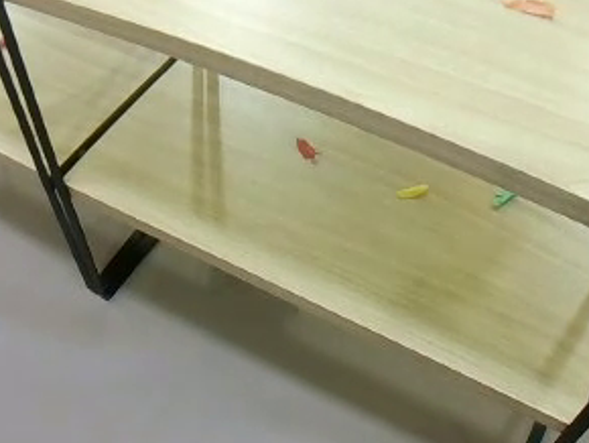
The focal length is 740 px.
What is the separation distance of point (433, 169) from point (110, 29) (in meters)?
0.269

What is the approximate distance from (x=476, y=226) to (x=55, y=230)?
413 mm

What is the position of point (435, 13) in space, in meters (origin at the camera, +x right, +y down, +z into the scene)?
(0.072, -0.107, 0.361)

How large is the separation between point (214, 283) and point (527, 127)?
0.406m

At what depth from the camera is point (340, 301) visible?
1.528 ft

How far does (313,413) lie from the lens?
0.590 m

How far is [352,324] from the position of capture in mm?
461

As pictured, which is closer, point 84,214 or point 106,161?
point 106,161

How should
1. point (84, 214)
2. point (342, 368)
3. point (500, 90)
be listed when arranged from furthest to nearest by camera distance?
point (84, 214)
point (342, 368)
point (500, 90)

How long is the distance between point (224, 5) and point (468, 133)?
0.141 m

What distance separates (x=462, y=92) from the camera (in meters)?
0.326

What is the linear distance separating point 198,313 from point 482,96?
0.390m

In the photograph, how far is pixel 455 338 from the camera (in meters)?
0.450

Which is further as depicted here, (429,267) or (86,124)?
(86,124)

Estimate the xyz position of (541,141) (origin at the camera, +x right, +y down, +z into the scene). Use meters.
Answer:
(0.108, -0.036, 0.309)

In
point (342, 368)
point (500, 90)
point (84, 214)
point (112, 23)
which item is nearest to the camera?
point (500, 90)

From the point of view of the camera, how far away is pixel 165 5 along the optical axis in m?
0.363

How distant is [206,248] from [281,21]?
0.187m

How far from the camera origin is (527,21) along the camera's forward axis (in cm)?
36.0

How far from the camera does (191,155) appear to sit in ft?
1.783

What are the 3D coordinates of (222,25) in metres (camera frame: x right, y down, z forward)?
(-0.035, -0.097, 0.352)

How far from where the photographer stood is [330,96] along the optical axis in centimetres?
32.7

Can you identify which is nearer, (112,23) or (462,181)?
(112,23)
